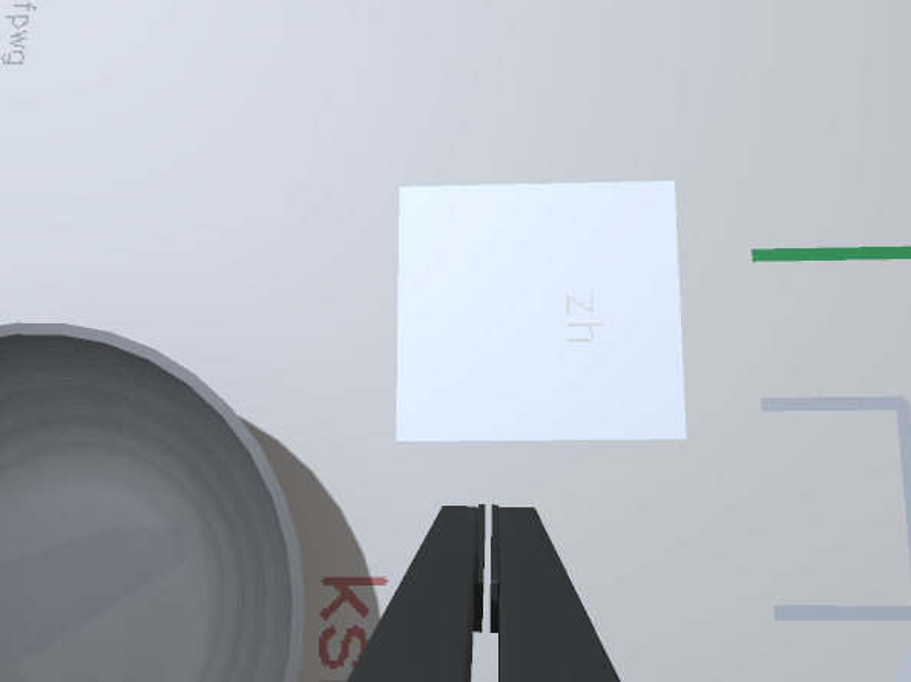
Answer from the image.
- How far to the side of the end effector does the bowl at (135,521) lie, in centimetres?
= left: 10.0
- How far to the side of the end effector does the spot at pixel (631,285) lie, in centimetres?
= right: 4.1
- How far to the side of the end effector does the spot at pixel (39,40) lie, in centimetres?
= left: 14.4
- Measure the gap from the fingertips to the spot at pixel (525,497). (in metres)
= 0.099
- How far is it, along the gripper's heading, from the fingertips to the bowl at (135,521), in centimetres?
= 9.2
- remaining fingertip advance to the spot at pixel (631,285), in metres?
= 0.112
